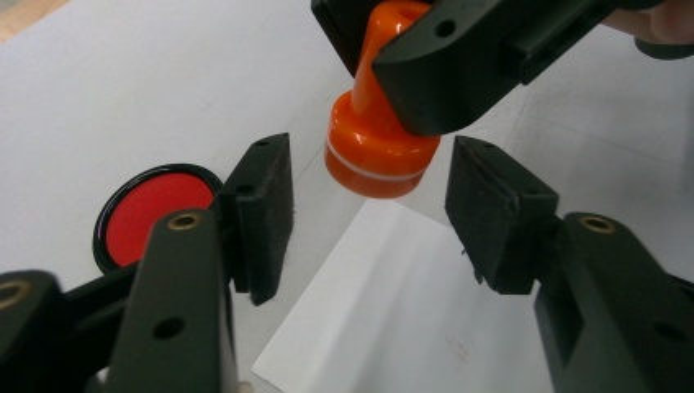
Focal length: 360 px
Q: 50 cm: is the table seen at 123,90 farther than that from the camera? Return a boolean.
A: false
Q: Compare the depth of the paper sheet seen at 401,313 and the orange stamp seen at 372,151; which is closer to the camera?
A: the orange stamp
Q: From the camera's viewpoint, is point 123,120 closer in than point 655,192? Return a boolean.
A: false
Q: How far away from the viewer does point 452,285 sit?
A: 16.2 cm
Q: The paper sheet seen at 401,313 and point 437,302: distance?
A: 1.7 cm
Q: Is point 121,110 more in the foreground than point 609,210? Return a boolean.
A: false
Q: Report the depth value at point 112,121.
A: 23.4 cm
Q: How far does the camera sit from point 437,302?
A: 15.8 cm
